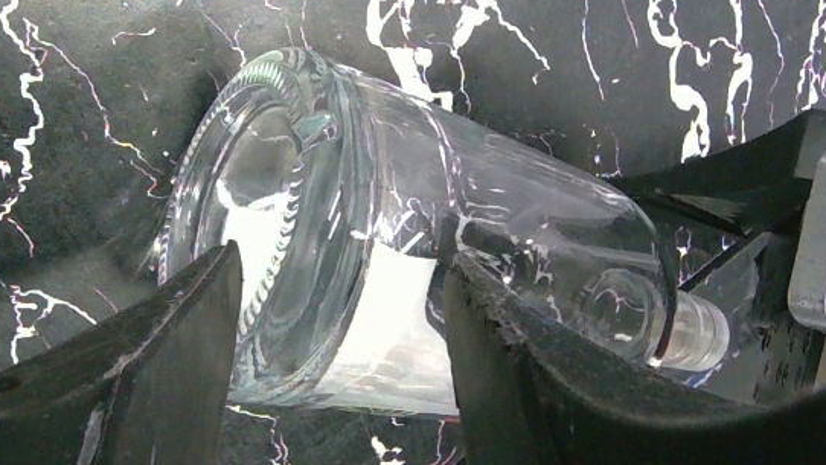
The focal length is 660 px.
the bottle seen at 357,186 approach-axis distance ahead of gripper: 1.7 centimetres
